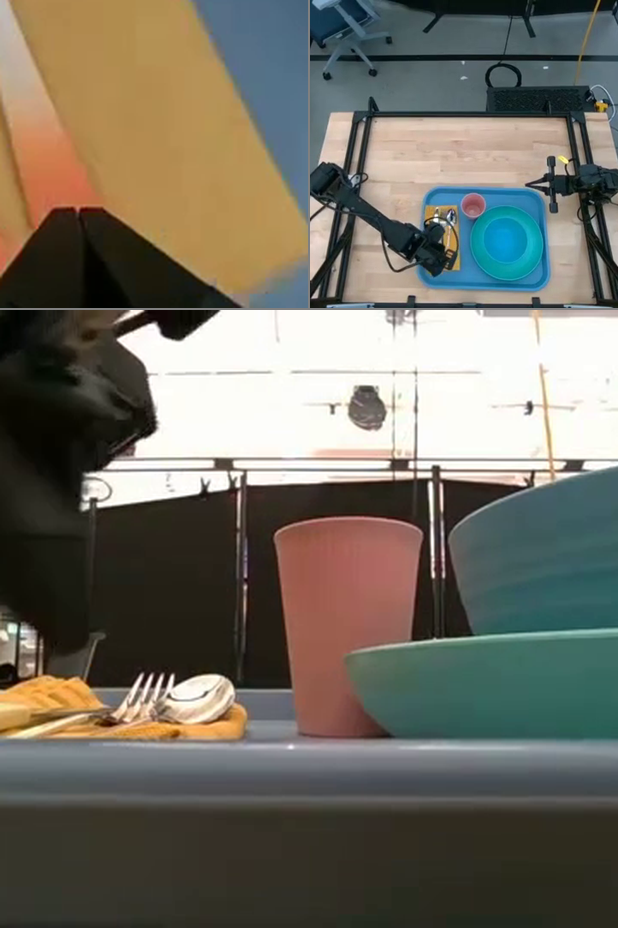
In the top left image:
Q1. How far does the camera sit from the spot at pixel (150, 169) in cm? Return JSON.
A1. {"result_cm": 15.2}

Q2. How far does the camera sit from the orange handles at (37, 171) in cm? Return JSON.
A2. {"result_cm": 13.5}

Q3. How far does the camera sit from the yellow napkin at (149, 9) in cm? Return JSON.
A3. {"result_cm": 14.5}

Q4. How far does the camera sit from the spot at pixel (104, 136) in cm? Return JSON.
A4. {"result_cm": 14.4}

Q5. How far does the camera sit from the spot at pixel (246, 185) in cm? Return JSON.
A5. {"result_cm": 16.6}

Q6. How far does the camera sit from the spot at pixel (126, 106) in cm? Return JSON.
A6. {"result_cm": 14.6}

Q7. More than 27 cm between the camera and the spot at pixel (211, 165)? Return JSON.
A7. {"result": false}

